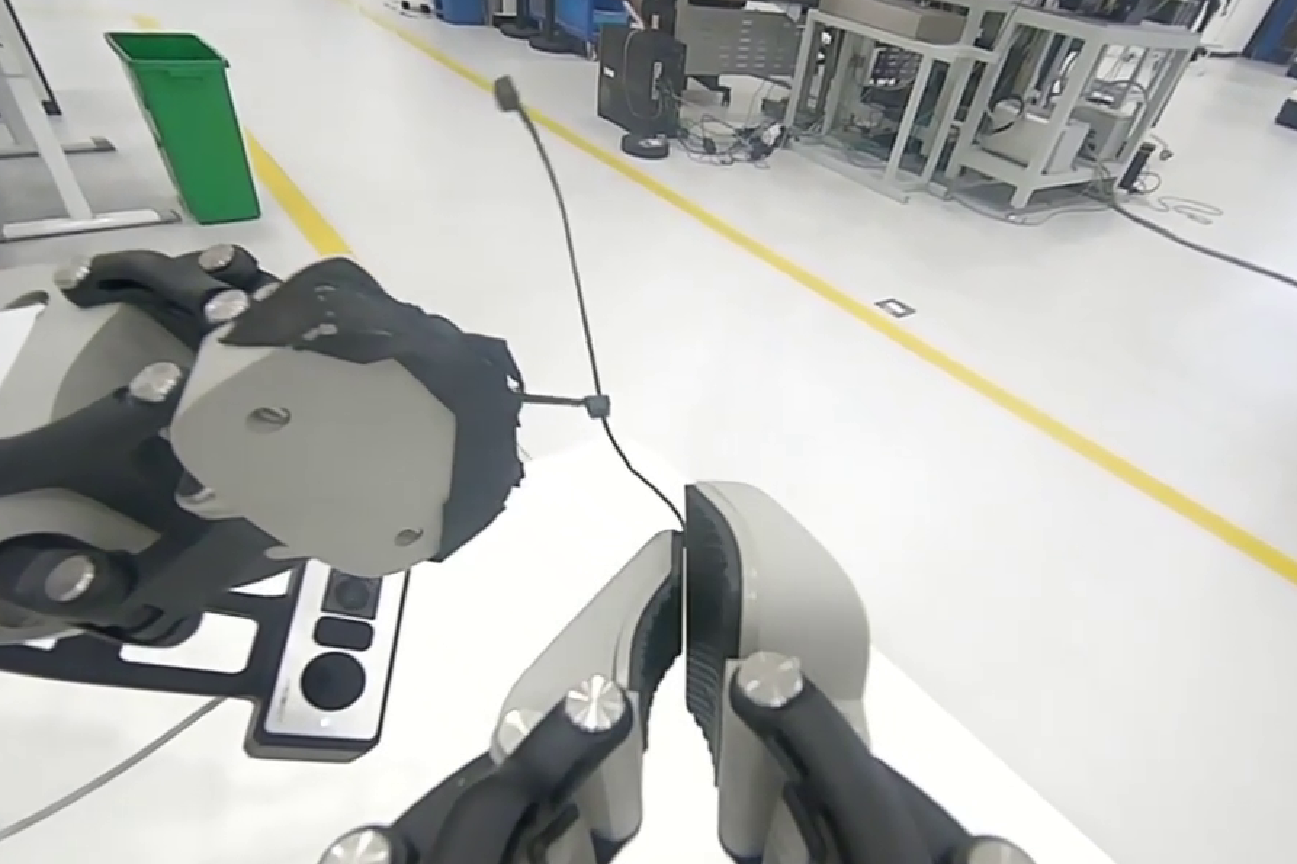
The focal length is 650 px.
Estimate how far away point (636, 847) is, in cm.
35.2
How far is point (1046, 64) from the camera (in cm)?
324.7
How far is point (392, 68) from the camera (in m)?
3.656
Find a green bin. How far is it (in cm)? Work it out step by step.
Pixel: (180, 80)
Opposite edges: (154, 138), (231, 103)
Apparent span = √((231 − 154)² + (138 − 103)²) = 85 px
Physical span ≈ 24.5 cm
Distance = focal length × physical span / apparent span = 650 × 24.5 / 85 = 187.4 cm
